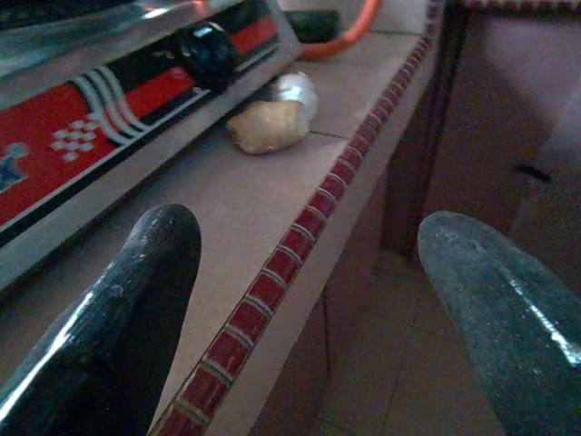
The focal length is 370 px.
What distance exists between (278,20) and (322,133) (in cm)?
15.0

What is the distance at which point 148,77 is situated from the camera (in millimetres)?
253

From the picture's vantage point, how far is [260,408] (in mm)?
209

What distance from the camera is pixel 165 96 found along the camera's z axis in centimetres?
26.3

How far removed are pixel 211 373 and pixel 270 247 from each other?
0.080 metres

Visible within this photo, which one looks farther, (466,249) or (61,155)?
(61,155)

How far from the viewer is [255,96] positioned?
13.54 inches

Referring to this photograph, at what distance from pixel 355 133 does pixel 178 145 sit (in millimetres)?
146

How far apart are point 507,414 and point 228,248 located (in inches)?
7.07

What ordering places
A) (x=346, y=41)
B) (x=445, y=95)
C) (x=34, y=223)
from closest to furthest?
(x=34, y=223) → (x=346, y=41) → (x=445, y=95)

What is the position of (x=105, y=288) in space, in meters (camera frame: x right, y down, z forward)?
(-0.033, 0.012, 0.065)

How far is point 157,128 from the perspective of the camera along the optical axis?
0.256m

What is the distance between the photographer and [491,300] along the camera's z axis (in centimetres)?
7.1

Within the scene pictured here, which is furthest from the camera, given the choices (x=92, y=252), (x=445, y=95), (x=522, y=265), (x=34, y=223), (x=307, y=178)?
(x=445, y=95)

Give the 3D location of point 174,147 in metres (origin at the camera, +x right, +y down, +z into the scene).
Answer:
(-0.086, -0.051, 0.266)

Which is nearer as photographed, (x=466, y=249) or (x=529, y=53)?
(x=466, y=249)

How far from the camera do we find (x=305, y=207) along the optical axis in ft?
0.822

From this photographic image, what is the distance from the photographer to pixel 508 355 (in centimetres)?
6.6

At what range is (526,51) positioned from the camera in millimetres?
532

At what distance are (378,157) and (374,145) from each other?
1.9 cm

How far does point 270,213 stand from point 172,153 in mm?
84

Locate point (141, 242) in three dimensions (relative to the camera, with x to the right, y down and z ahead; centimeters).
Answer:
(-3.2, 0.5, 7.8)

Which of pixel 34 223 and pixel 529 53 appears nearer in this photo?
pixel 34 223
